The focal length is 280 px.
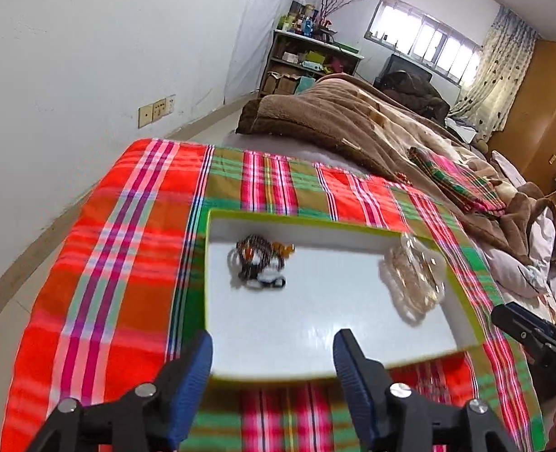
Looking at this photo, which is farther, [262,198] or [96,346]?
[262,198]

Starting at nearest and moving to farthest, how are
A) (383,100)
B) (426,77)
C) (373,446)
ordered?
(373,446) < (383,100) < (426,77)

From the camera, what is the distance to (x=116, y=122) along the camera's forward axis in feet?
2.812

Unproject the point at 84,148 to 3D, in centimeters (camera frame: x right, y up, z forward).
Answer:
(-63.9, 28.6, 75.0)

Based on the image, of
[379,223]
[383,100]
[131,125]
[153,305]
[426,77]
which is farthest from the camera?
[426,77]

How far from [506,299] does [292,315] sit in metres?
0.700

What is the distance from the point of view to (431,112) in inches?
79.72

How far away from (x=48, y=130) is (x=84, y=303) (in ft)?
2.367

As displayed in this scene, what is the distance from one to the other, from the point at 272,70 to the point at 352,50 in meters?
0.765

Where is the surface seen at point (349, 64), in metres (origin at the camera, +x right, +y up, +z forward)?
(0.606, 1.399, 2.050)

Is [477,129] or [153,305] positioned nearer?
[153,305]

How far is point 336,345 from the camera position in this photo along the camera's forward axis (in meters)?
0.108

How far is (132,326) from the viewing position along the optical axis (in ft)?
0.576

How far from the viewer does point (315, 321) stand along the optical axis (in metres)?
0.224

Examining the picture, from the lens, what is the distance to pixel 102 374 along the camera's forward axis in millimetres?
141

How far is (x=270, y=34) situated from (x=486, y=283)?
225.9 cm

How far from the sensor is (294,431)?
0.152 meters

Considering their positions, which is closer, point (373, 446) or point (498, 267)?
point (373, 446)

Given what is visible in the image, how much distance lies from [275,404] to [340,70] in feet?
8.036

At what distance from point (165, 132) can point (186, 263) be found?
1.197 m

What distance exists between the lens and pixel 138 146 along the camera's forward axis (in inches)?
13.66

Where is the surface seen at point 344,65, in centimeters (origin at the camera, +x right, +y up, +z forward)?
(56.3, 139.6, 207.0)

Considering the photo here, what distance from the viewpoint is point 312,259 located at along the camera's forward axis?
0.912ft
